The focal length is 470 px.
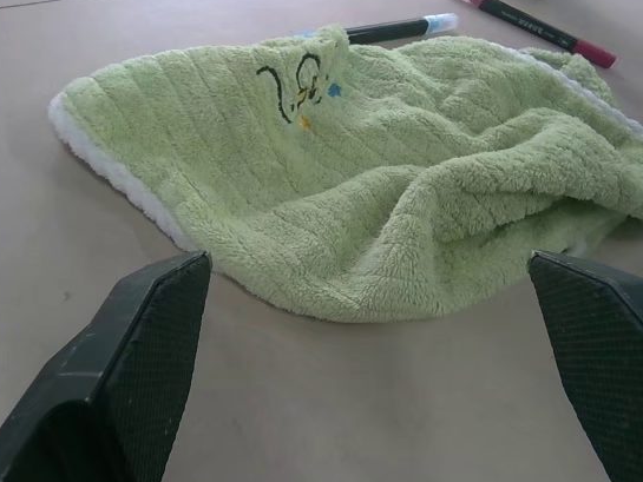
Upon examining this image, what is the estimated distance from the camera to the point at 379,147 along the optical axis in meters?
0.217

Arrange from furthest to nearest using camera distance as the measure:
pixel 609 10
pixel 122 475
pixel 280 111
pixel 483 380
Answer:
pixel 609 10, pixel 280 111, pixel 483 380, pixel 122 475

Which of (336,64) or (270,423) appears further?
(336,64)

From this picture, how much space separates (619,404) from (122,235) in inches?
6.17

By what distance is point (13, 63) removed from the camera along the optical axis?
20.7 centimetres

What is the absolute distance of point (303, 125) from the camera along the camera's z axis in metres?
0.215

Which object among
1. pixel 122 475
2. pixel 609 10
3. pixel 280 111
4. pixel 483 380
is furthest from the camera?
pixel 609 10

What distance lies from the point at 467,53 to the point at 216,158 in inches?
6.18

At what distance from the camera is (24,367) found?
0.142 m

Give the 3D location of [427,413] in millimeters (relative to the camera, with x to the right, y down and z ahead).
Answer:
(37, 60, 163)

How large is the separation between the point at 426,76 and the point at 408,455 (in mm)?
192

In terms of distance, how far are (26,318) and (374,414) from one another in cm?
11.8

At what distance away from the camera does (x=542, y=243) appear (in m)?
0.206

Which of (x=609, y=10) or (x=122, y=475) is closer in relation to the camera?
(x=122, y=475)

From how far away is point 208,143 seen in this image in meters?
0.189

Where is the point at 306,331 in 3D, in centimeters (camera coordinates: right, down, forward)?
(-0.6, 3.2, 16.7)

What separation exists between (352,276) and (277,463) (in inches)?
2.65

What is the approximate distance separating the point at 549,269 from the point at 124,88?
16.5 centimetres

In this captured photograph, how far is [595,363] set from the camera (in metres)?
0.076

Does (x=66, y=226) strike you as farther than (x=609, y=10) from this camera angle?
No

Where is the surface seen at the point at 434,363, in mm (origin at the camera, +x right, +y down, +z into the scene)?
(42, 45, 172)

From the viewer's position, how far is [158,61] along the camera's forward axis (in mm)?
189

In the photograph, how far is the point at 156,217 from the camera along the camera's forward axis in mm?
173
